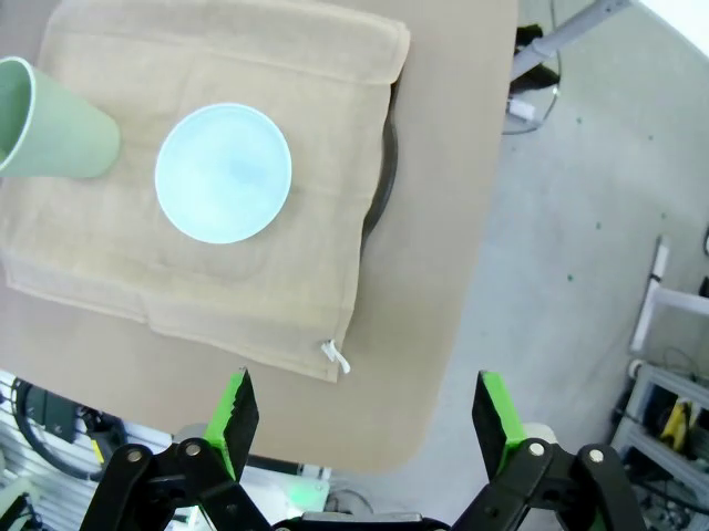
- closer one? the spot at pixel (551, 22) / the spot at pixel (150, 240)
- The spot at pixel (150, 240)
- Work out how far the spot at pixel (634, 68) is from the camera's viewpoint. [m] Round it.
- Around 1.3 meters
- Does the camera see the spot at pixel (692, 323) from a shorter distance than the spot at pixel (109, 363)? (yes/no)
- No
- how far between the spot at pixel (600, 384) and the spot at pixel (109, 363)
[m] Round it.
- Around 1.7 meters
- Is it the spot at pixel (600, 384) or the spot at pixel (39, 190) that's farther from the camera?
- The spot at pixel (600, 384)
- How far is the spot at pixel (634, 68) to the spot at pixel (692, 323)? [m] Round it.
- Around 1.2 meters
